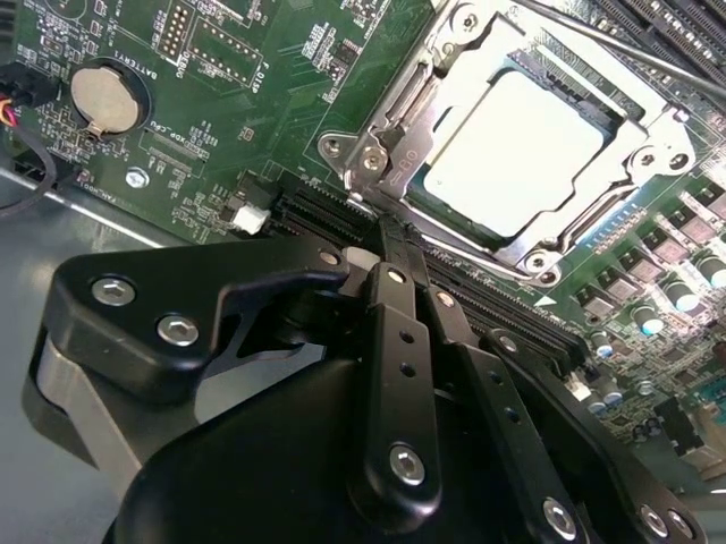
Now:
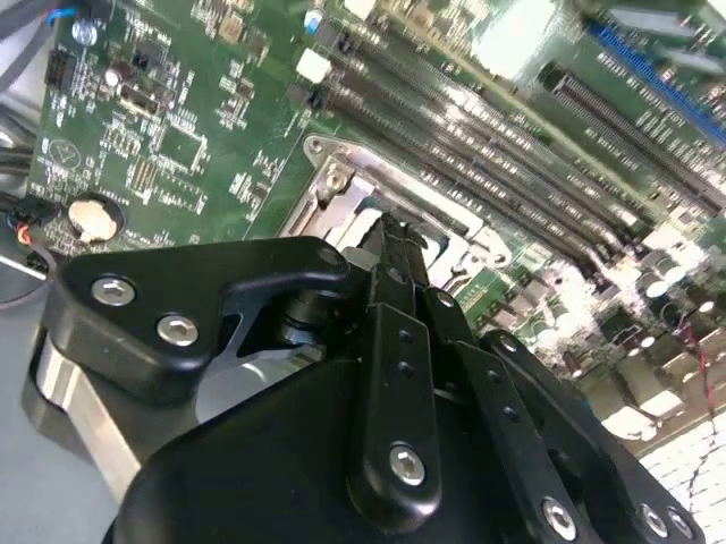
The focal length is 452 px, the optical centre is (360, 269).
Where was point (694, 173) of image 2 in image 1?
out of view
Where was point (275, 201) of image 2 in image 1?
[366, 70]
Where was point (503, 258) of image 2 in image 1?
[684, 161]
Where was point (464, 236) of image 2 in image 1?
[638, 123]
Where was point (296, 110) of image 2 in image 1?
out of view
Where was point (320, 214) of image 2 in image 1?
[436, 85]
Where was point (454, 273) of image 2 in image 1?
[612, 183]
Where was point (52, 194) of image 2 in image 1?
[48, 63]
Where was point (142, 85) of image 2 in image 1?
out of view
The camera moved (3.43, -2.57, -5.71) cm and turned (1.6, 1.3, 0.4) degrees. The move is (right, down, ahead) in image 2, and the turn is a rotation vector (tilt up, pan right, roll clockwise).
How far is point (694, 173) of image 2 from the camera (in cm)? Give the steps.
Match in image 1: out of view, so can't triangulate
Depth ≈ 17.0 cm
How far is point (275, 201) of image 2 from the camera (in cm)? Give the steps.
Match in image 1: (366, 70)
Lens distortion: small
With the camera's turn undone = (366, 70) rotated by (-1.6, -1.3, -0.4) degrees = (354, 85)
Disparity in y = 85 - 201 = -116 px
Pixels from centre = 85 - 269 = -184 px
Depth = (focal length * move down - pixels from centre * move ahead) / disparity = (452 * (-2.57) - (-184) * (-5.71)) / (-116) = (-1161.64 - 1050.64) / (-116) = -2212.28 / (-116) = 19.1 cm
